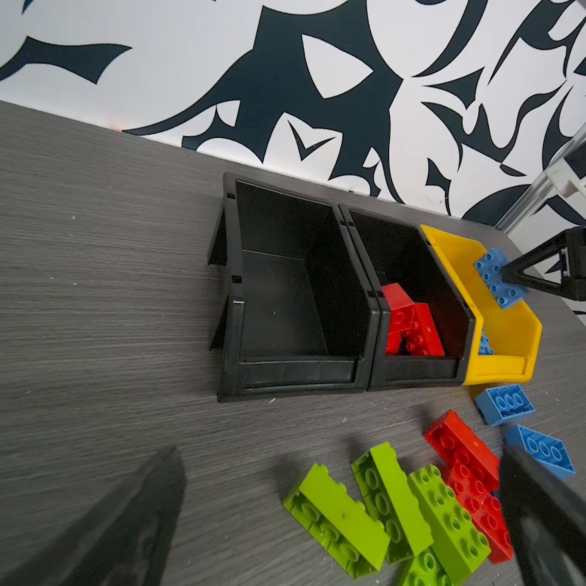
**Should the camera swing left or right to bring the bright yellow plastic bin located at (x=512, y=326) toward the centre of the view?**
right

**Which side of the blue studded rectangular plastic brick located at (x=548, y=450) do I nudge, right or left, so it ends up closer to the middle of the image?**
right

